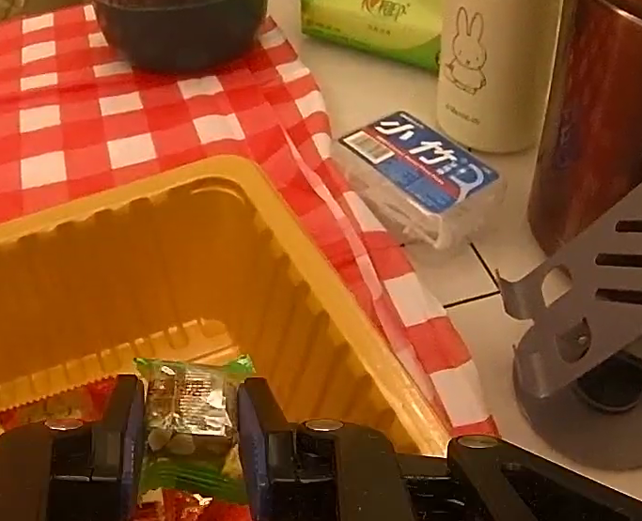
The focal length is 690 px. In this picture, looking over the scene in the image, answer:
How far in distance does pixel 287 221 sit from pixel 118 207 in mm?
69

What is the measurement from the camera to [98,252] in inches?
10.95

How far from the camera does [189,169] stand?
0.289 m

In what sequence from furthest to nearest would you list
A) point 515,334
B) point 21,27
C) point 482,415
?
point 21,27 > point 515,334 > point 482,415

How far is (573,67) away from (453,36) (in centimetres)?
9.6

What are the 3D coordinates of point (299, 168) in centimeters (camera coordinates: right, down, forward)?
(-1.1, -5.0, 37.9)

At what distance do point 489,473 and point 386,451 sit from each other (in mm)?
14

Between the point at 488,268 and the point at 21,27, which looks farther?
the point at 21,27

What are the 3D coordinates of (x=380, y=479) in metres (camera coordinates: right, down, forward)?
(0.008, 0.027, 0.084)

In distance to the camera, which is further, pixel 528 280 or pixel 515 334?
pixel 515 334

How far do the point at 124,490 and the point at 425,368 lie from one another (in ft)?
0.710

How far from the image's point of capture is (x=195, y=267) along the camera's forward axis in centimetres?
30.0

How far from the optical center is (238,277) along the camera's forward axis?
0.957ft

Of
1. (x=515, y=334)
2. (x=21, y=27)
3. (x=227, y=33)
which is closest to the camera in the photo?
(x=515, y=334)

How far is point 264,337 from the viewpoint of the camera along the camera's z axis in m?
0.279

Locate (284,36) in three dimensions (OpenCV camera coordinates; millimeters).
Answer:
(-24, -165, 500)

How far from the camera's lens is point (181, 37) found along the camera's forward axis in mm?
441

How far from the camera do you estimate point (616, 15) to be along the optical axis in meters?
0.254

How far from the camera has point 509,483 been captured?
3.26 inches

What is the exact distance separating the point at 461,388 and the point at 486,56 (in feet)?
0.598

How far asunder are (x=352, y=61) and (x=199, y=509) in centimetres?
35.3

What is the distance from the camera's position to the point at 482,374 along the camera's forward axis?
298 millimetres

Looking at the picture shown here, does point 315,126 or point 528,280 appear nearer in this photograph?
point 528,280
